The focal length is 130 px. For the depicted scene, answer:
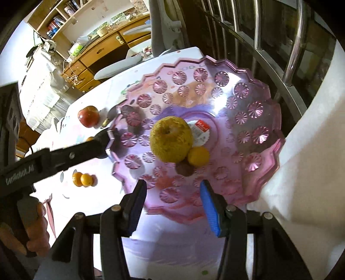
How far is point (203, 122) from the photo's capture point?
0.773 ft

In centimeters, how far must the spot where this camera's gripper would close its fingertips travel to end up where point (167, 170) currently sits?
8.8

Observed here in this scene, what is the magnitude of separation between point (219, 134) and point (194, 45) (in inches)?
32.16

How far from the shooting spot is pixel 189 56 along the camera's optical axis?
0.322 metres

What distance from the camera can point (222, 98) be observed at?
0.219 m

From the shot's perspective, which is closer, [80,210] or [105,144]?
[105,144]

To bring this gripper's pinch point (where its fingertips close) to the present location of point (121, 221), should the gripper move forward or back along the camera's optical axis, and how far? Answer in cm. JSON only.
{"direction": "back", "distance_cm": 6.0}

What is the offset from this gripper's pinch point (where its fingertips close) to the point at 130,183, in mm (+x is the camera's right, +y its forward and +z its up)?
(-63, 48, -15)

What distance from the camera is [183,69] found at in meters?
0.229

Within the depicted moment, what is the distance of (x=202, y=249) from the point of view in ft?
0.553

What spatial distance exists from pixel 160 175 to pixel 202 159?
0.232ft

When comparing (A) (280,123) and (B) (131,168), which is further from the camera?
(B) (131,168)

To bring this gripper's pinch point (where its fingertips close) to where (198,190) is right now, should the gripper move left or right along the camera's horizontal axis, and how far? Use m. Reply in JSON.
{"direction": "right", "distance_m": 0.034}

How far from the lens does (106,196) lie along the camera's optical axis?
26.0 centimetres

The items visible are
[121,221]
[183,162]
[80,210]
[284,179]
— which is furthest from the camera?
[80,210]

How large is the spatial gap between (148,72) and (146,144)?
0.253 metres

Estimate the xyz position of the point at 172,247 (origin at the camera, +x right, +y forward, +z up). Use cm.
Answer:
(-0.1, 18.4, -17.4)

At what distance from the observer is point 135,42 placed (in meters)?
0.812

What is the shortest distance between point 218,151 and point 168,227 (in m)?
0.157

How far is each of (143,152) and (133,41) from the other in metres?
1.109

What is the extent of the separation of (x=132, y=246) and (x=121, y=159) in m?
0.183

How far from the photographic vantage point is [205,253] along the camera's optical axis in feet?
0.539

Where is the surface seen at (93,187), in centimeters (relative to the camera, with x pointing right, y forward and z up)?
(-20.2, 28.1, -9.9)

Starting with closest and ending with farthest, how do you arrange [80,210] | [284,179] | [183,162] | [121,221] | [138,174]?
[121,221]
[284,179]
[138,174]
[183,162]
[80,210]

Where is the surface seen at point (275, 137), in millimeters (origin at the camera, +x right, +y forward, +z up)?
(133, 133, 14)

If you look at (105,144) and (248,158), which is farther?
(105,144)

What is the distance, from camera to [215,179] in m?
0.178
